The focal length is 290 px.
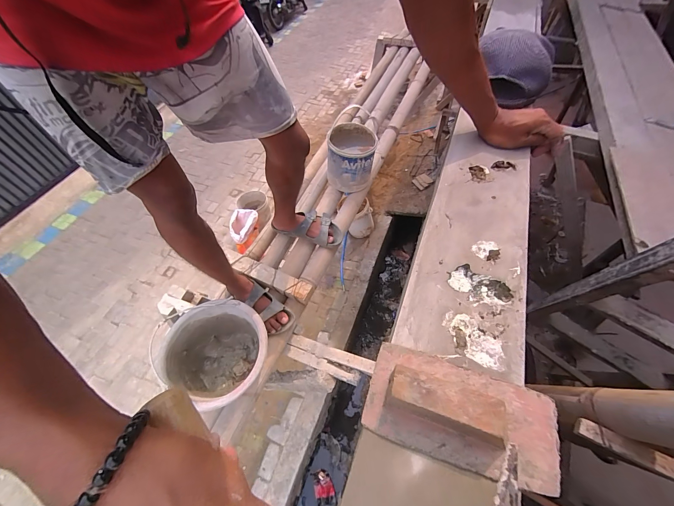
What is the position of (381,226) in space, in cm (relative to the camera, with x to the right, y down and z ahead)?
(40.1, -23.8, 256.2)

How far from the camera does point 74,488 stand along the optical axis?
0.134 m

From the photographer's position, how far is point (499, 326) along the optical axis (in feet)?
1.038

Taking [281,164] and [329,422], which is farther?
[329,422]

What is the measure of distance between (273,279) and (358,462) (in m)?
0.666

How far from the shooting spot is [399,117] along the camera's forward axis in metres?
1.310

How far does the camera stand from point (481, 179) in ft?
1.471

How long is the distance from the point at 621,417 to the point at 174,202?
893 mm

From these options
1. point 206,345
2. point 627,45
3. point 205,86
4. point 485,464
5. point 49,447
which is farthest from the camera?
point 627,45

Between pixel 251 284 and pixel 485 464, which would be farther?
pixel 251 284

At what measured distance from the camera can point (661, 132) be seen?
0.937 meters

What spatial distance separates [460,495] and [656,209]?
94.7 cm

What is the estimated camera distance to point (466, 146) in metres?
0.492

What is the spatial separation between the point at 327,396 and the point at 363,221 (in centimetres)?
138.4

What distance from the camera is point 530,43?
0.506 m

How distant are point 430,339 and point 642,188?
0.899 m

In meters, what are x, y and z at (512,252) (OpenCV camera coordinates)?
(0.226, 0.000, 0.368)

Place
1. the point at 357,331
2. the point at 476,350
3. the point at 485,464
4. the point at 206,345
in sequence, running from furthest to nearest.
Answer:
the point at 357,331, the point at 206,345, the point at 476,350, the point at 485,464

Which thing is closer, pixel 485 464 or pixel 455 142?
pixel 485 464

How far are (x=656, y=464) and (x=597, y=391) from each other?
0.124 m

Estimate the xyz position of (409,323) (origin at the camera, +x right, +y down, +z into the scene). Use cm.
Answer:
(8.3, 8.0, 32.7)

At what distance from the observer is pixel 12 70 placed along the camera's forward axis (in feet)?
1.138

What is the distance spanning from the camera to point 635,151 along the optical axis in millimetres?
882
